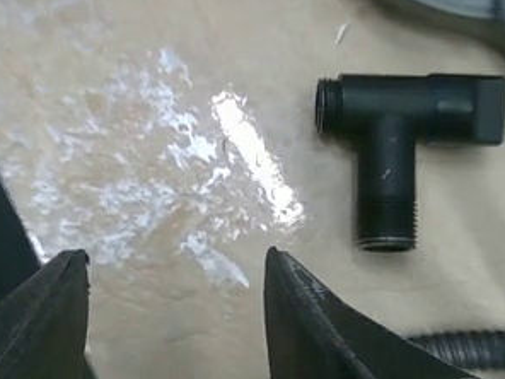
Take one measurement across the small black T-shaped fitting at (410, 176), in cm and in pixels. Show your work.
Real size ~ 6.1 cm
Endpoints: (410, 75), (410, 248)
Apparent size = 248 - 75 = 173 px
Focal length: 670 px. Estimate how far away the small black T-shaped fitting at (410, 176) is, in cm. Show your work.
Depth = focal length * real size / apparent size = 670 * 6.1 / 173 = 23.6 cm
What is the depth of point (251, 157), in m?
0.250
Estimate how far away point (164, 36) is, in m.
0.266
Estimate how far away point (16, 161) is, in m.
0.257
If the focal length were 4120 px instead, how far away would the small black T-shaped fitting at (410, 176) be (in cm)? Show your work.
Depth = focal length * real size / apparent size = 4120 * 6.1 / 173 = 145.3 cm
